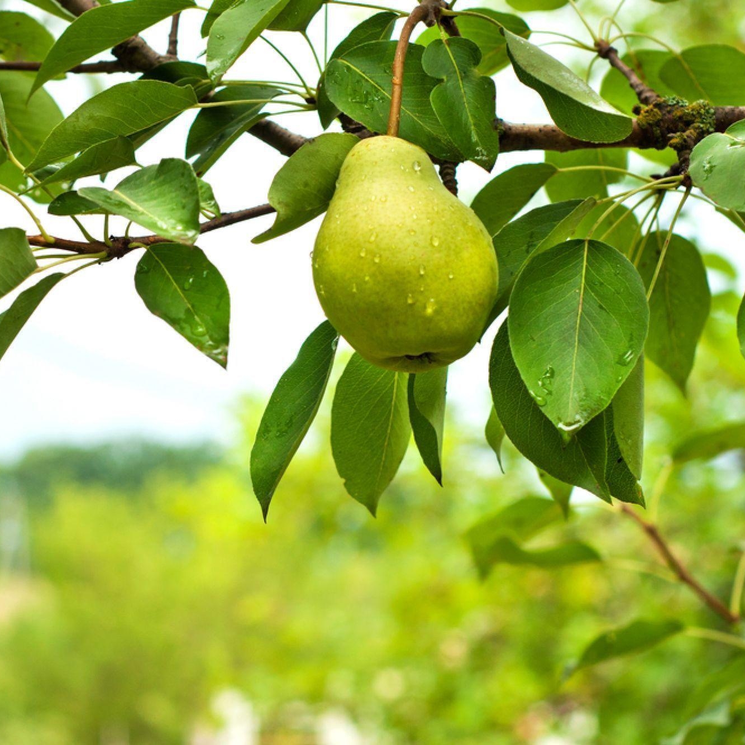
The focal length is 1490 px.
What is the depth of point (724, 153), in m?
0.58
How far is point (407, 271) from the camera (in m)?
0.56
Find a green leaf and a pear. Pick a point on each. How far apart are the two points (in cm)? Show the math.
Green leaf: pixel (576, 329), depth ≈ 57.0 cm
Pear: pixel (402, 261), depth ≈ 56.1 cm
Difference across the image ≈ 7.2 cm
Depth difference = 57.0 − 56.1 = 0.9 cm
Distance = √(difference across the image² + depth difference²) = √(7.2² + 0.9²) = 7.3 cm
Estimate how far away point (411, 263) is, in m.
0.56
